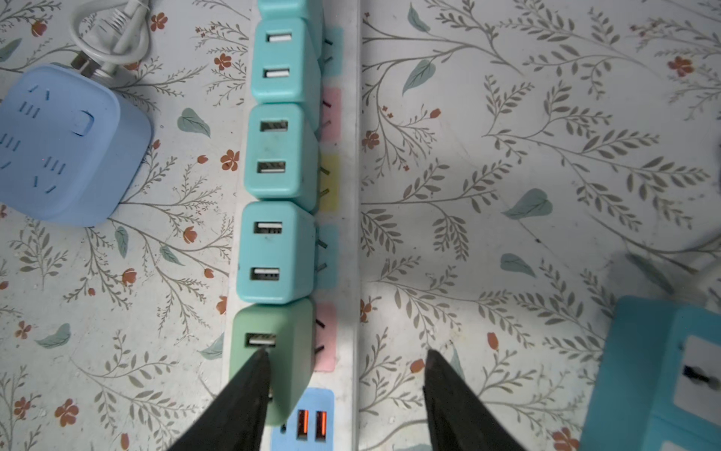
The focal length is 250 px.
- Give the along-axis distance from the fingertip plane to the white power strip near column 349, row 203. Use mm. A rough figure will do. Format: JSON
- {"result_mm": 78}
- In the direction the gripper is pointing, how far off is the green plug near column 281, row 324, in mm? A rough figure will do. Format: JSON
- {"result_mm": 11}
- Find the left/right offset of the light-blue adapter near column 639, row 370 relative to the tips of the gripper. Use mm. A rough figure will do. Format: JSON Positive means left.
- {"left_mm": -157}
